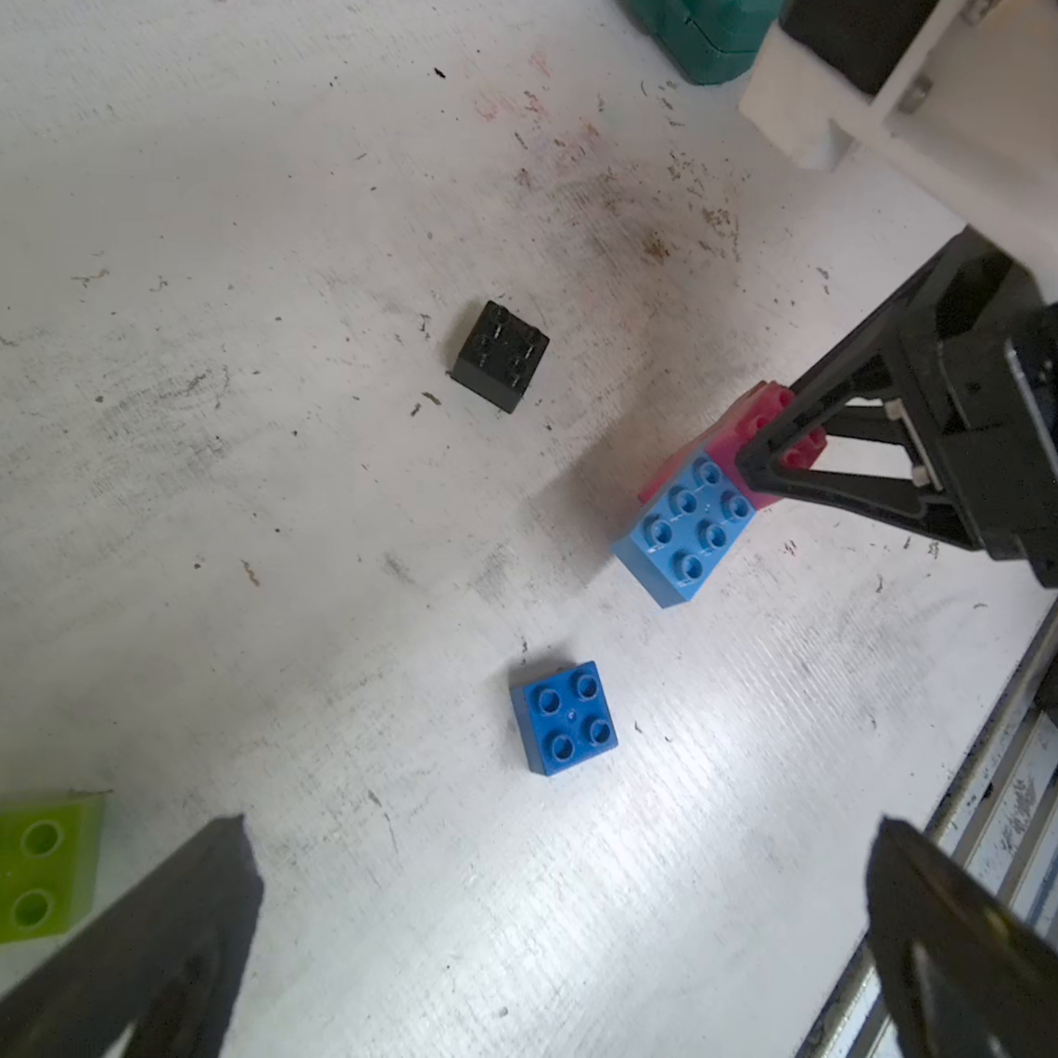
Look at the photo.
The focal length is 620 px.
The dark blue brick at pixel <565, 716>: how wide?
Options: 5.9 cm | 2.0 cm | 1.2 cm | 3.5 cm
3.5 cm
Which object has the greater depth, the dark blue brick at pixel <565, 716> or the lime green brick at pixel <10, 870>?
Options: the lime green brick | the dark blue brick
the dark blue brick
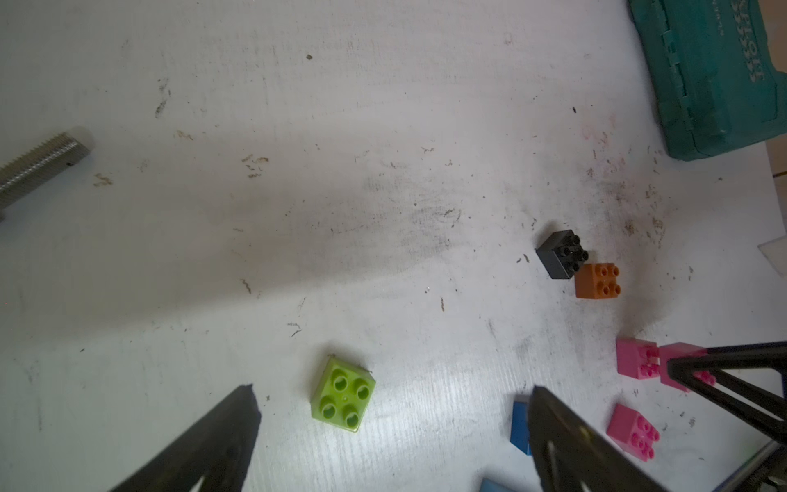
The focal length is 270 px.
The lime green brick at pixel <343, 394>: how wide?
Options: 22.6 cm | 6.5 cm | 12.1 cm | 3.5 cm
3.5 cm
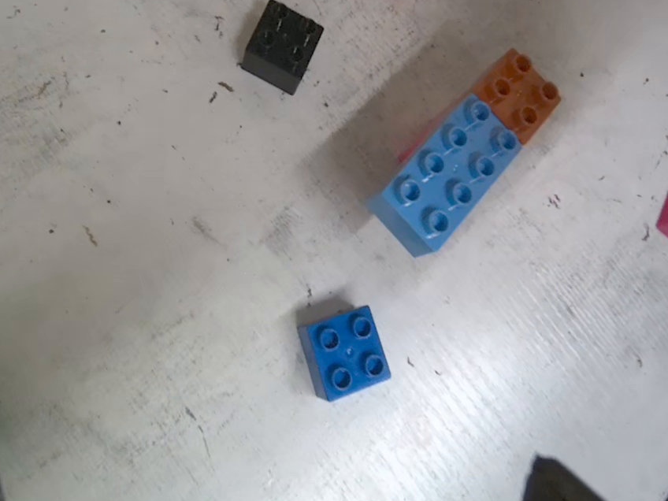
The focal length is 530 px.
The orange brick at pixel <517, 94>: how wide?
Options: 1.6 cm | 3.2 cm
3.2 cm
